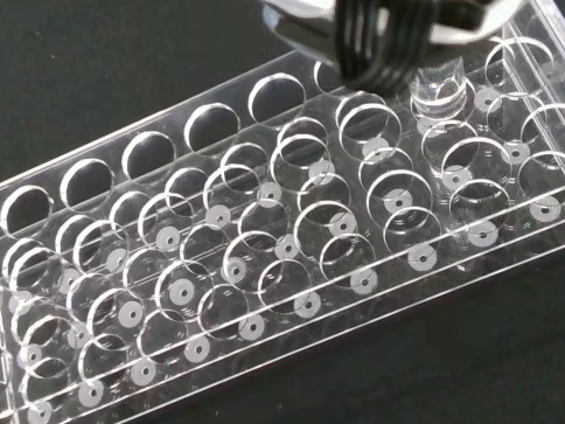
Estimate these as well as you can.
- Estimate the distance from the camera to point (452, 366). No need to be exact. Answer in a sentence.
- I'd say 0.26 m.
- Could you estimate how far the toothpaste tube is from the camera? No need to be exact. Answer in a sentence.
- This image doesn't seem to have a toothpaste tube in it.
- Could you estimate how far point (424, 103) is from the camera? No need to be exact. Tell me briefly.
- Roughly 0.29 m.
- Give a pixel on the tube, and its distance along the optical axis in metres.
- (439, 90), 0.29 m
